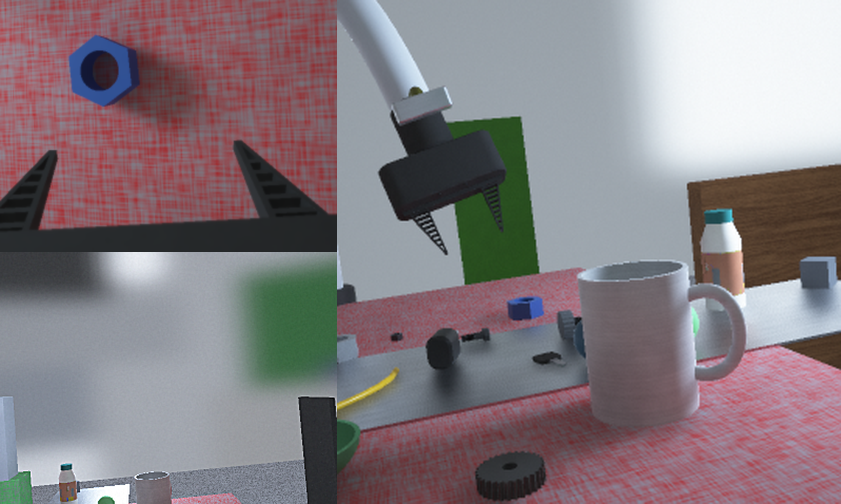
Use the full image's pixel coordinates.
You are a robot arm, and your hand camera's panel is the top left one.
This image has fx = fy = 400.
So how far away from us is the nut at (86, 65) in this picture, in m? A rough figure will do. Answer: About 0.25 m
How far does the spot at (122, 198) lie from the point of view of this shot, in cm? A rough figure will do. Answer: About 27 cm
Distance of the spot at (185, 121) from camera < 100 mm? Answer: No
